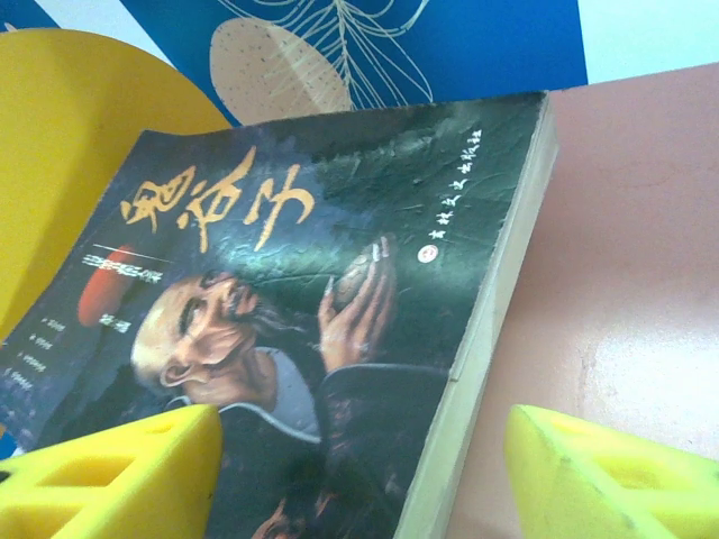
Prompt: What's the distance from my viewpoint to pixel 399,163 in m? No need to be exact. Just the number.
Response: 0.12

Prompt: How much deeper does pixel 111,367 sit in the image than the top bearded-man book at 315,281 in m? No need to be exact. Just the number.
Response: 0.03

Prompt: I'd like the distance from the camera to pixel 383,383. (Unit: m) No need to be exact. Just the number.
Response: 0.09

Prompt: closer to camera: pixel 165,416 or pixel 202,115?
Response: pixel 165,416

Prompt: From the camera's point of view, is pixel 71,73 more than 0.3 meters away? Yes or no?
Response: no

